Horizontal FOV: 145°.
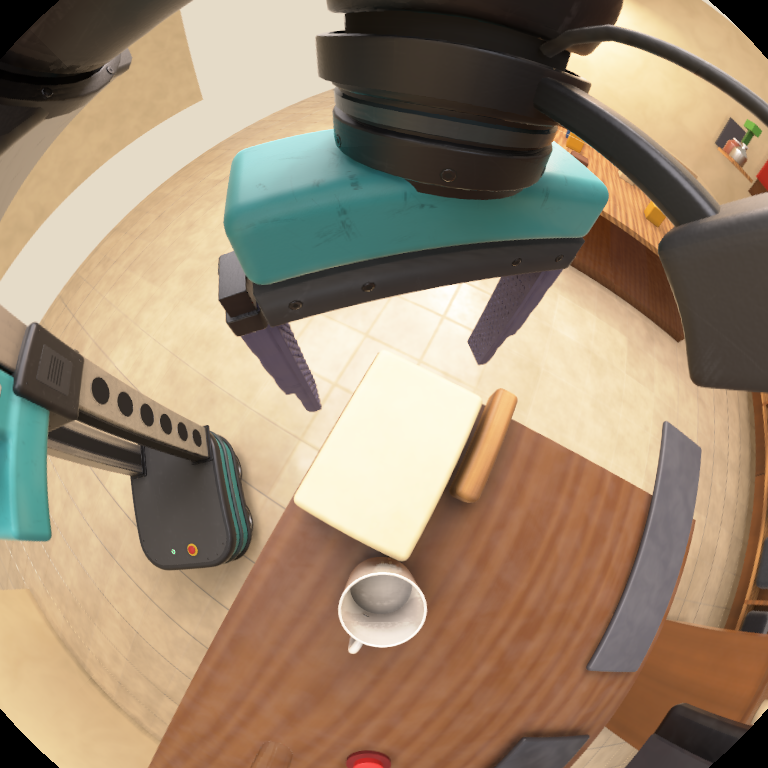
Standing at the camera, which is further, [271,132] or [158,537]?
[271,132]

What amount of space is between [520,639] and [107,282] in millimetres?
3105

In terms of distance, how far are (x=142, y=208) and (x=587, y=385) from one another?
161.43 inches

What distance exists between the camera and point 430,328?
1527mm

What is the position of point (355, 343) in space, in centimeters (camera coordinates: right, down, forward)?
(-14.0, -20.0, 148.0)

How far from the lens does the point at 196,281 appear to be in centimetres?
162.9

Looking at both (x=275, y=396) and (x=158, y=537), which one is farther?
(x=275, y=396)

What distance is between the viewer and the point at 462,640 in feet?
1.114

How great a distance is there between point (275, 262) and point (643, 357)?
233.1 centimetres

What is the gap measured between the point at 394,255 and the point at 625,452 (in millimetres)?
1870

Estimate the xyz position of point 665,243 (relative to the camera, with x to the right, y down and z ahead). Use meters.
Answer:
(0.037, -0.018, 0.024)

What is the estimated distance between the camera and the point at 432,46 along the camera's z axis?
0.088ft

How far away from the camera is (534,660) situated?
1.034 feet

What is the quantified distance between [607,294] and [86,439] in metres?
2.944

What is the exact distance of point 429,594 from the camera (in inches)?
14.62

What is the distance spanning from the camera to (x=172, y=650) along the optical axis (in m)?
0.835

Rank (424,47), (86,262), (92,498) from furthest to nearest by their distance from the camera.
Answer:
1. (86,262)
2. (92,498)
3. (424,47)

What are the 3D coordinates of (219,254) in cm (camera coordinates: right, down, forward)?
(-111.5, -87.7, 171.6)

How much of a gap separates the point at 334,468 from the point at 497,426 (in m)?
0.239

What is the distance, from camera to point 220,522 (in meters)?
0.900

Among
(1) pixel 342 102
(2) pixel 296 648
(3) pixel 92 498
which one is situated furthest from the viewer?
(3) pixel 92 498

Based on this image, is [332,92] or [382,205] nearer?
[382,205]

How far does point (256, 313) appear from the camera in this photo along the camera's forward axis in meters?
0.102
